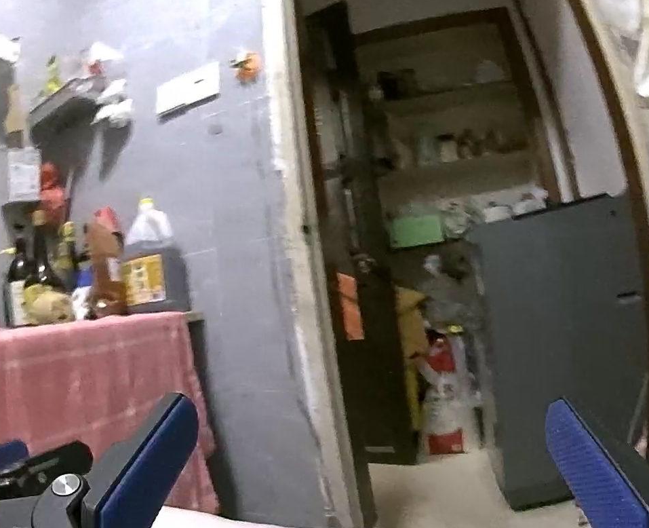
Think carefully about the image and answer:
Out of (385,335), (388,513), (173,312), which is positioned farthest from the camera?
(385,335)

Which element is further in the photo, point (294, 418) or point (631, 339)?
point (631, 339)

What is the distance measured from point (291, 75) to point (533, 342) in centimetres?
87.4

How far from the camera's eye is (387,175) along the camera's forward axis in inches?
79.68

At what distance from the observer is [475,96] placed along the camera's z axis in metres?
1.90

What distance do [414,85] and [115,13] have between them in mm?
1509

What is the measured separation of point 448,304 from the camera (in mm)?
1664

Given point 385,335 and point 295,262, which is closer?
point 295,262

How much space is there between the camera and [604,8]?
1.836 ft

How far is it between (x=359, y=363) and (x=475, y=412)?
0.52 meters

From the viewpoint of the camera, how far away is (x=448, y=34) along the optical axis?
6.373ft

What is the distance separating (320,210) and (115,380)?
20.48 inches

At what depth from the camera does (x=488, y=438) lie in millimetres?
1341

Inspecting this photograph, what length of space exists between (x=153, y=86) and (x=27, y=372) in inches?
29.89

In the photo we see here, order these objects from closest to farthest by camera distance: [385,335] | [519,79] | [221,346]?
[221,346] < [385,335] < [519,79]

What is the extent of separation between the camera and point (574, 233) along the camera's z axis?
950mm

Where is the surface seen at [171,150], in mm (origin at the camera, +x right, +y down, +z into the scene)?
(-354, -259, 888)

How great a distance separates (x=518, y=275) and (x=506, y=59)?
1.46 m

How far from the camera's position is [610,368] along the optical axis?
903mm

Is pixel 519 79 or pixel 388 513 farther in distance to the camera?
pixel 519 79

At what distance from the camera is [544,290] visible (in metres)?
0.97

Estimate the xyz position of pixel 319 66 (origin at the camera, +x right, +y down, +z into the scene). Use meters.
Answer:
(-0.036, -0.869, 1.702)

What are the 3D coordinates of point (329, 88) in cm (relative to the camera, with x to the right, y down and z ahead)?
(0.9, -75.3, 168.6)
